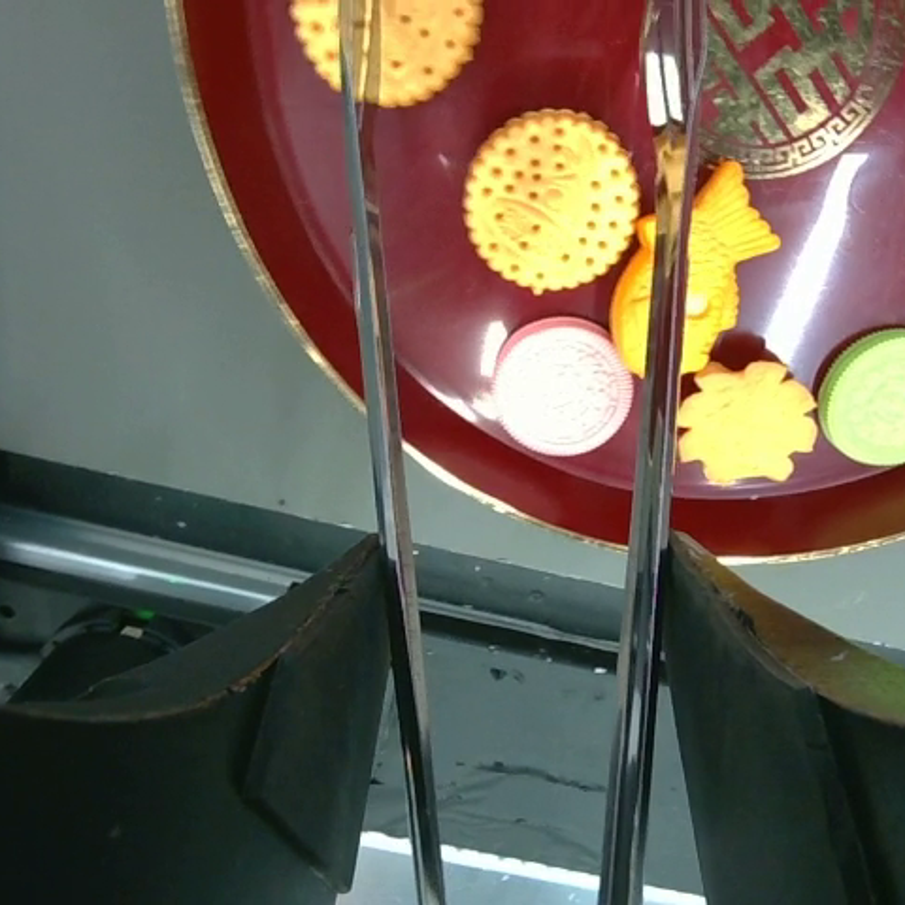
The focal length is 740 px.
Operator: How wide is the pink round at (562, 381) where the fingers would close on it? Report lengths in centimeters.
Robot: 4.2 centimeters
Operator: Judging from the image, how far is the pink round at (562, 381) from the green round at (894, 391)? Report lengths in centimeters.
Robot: 10.3 centimeters
